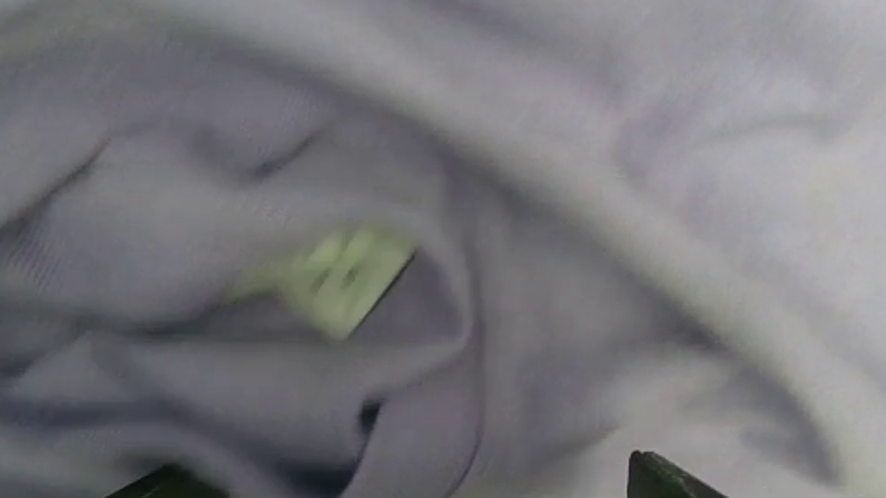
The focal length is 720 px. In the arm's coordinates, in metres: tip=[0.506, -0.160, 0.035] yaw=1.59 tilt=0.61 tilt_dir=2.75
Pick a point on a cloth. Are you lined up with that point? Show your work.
Cloth: at (770, 99)
Going straight down, the gripper lands at: (411, 443)
Error right in the image ≈ 0.087 m
Error up in the image ≈ 0.075 m
Image right, in the arm's axes = (cos(yaw), sin(yaw)) = (cos(1.59), sin(1.59)) = (-0.019, 1.000)
Image up, in the arm's axes = (-sin(yaw), cos(yaw)) = (-1.000, -0.019)
Move = error right · image right + error up · image up = 0.087 · (-0.019, 1.000) + 0.075 · (-1.000, -0.019) = (-0.077, 0.086) m
Goal = tip + move = (0.506, -0.160) + (-0.077, 0.086) = (0.429, -0.074) m
Distance to move = √((-0.077)² + 0.086²) = 0.115 m
Lined up (within 0.02 m)? 0.115 ≥ 0.02, so no
